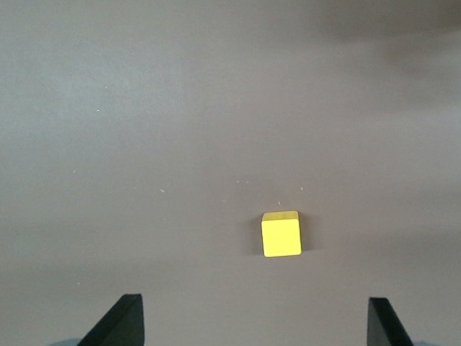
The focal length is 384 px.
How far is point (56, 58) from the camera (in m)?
0.53
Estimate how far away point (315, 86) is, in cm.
52.3
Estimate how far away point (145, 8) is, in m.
0.51
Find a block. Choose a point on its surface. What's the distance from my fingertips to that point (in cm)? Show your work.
Where the fingertips would meet: at (259, 306), depth: about 16.4 cm
Block: at (282, 233), depth: about 50.4 cm
Ahead = object depth - fingertip depth = 50.4 - 16.4 = 34.0 cm
Right of the fingertips: about 0.8 cm
Down from the fingertips: about 2.7 cm
Distance = sqrt(ahead^2 + right^2 + down^2) = sqrt(34.0^2 + 0.8^2 + 2.7^2) = 34.1 cm
